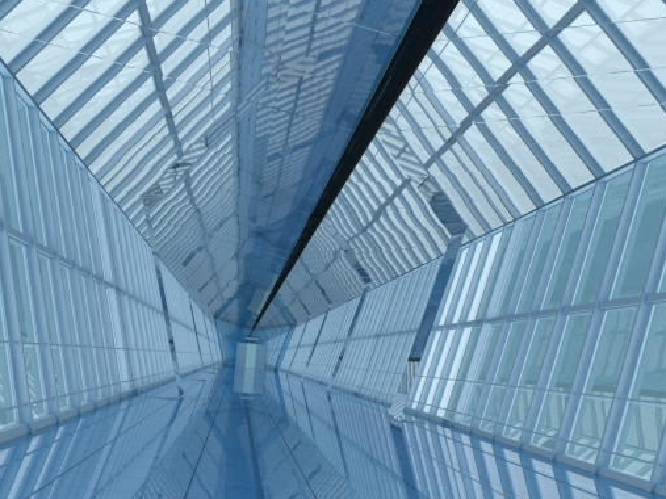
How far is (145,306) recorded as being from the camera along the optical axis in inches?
1003

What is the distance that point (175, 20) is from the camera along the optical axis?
10.1m

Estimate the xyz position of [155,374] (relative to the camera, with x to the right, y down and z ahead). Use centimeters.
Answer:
(-391, 266, 2536)

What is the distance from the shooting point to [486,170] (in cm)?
1699

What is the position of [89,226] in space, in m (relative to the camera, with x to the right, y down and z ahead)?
(-4.99, -0.46, 23.02)

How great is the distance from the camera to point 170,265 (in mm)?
44600

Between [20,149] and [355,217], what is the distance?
313 inches

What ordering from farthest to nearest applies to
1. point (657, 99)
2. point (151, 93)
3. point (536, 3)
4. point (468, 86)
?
1. point (151, 93)
2. point (657, 99)
3. point (468, 86)
4. point (536, 3)

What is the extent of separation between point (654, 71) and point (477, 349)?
1480 cm

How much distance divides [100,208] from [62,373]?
373 centimetres

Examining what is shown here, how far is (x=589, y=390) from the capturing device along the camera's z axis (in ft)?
103

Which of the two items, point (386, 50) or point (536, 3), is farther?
point (386, 50)

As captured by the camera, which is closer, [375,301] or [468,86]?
[468,86]

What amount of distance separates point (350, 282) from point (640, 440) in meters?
16.7

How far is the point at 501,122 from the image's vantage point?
13093 millimetres

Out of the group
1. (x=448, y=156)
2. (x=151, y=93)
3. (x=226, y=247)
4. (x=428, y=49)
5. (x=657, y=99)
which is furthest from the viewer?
(x=226, y=247)

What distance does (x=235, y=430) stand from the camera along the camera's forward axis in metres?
16.9

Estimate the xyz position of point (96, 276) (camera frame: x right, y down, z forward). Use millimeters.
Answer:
(-4642, 513, 22217)

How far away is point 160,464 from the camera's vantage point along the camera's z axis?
35.8 feet

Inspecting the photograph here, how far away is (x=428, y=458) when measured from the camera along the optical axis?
15.1 m

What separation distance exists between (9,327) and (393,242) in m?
16.1

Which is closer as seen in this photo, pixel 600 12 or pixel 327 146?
pixel 600 12

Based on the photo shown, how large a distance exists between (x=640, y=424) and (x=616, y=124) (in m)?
17.8
